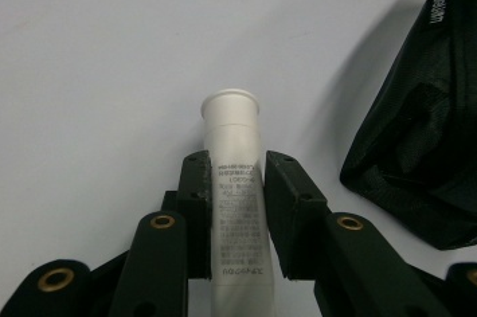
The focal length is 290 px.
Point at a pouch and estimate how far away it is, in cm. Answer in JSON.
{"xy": [421, 164], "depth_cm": 10.3}
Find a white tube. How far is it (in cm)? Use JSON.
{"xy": [242, 273], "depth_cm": 8.4}
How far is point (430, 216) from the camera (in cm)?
11.9
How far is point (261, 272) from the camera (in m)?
0.085
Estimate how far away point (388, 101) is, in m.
0.117
